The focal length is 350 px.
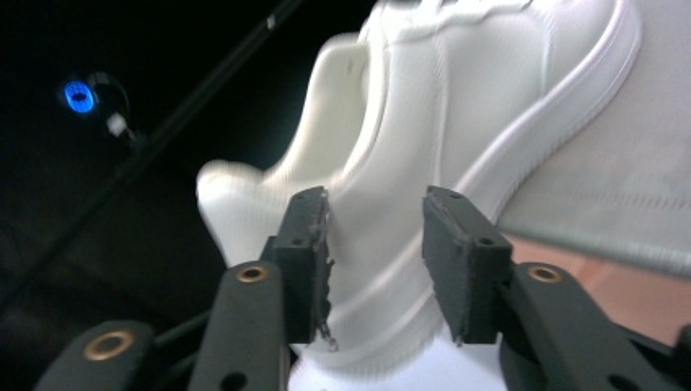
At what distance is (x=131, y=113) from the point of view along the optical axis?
3.087 feet

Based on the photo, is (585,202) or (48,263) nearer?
(585,202)

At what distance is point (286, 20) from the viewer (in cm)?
110.4

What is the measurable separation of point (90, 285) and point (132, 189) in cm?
28.4

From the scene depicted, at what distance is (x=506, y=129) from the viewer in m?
0.160

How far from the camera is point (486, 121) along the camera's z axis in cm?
16.0

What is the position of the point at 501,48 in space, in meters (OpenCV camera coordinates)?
(0.073, -0.069, 0.163)

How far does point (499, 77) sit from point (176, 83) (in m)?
1.014

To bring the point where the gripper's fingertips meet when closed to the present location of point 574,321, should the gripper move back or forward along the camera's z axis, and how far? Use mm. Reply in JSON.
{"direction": "back", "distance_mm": 54}

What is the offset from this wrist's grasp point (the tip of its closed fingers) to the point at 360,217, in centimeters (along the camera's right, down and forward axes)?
(-0.2, 0.0, 2.5)

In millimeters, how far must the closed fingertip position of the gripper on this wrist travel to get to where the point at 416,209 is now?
39

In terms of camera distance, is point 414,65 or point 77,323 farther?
point 77,323

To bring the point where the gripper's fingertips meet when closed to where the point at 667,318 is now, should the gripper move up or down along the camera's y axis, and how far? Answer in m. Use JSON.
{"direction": "down", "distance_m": 0.069}

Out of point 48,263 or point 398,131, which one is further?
point 48,263

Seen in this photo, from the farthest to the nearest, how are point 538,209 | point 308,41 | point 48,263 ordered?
point 308,41 > point 48,263 > point 538,209

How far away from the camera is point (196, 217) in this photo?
109.0cm

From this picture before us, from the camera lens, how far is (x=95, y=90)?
0.890m

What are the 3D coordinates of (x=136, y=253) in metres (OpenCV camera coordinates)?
(-0.596, 0.164, 1.008)

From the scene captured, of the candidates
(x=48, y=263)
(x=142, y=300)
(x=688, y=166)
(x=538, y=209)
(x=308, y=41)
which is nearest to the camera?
(x=688, y=166)

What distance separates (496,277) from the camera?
0.074m

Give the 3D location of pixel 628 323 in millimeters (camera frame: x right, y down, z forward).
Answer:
(189, 85, 233)

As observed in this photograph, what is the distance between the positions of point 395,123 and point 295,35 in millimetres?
1109

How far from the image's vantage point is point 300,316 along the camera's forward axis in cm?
7.8

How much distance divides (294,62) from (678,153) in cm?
112.6

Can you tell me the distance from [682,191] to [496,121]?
69 millimetres

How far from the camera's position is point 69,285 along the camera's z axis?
0.937m

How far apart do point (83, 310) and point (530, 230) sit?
1.170m
